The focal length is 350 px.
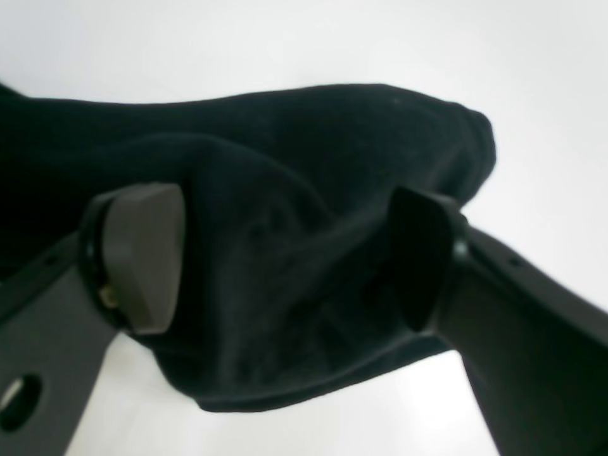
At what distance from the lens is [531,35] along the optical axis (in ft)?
0.894

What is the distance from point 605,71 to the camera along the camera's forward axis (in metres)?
0.290

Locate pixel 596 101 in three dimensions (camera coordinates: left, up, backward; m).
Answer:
(-0.231, 0.100, -0.286)

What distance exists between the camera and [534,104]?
27.2 centimetres

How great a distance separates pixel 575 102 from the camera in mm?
281

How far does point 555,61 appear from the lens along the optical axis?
10.93 inches

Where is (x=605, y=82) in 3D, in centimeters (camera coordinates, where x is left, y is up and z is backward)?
(-24.1, 11.7, -28.9)

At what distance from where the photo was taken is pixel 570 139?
279mm

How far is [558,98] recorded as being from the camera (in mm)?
277

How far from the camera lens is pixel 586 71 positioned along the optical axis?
285 millimetres

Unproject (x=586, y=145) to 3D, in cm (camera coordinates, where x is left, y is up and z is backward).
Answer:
(-22.0, 6.4, -28.2)

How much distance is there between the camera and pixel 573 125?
0.919 feet
